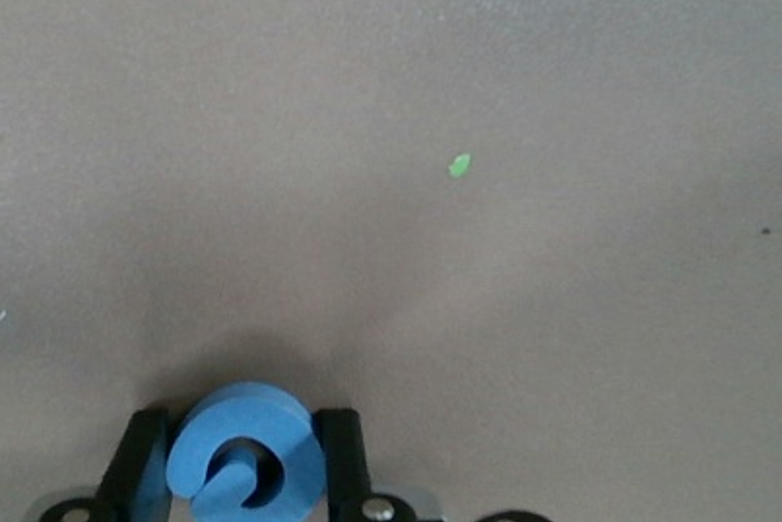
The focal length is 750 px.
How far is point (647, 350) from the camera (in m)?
0.153
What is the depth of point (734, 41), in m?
0.146
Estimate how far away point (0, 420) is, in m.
0.160
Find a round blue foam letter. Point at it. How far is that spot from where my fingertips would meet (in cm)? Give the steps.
Where the fingertips would meet: at (243, 449), depth ≈ 16.4 cm
Round blue foam letter: at (245, 464), depth ≈ 15.0 cm
Forward = object depth - fingertip depth = 15.0 - 16.4 = -1.4 cm
Right of the fingertips ≈ 0.1 cm
Down from the fingertips ≈ -0.2 cm
Total distance = √(forward² + right² + down²) = √((-1.4)² + 0.1² + (-0.2)²) = 1.4 cm
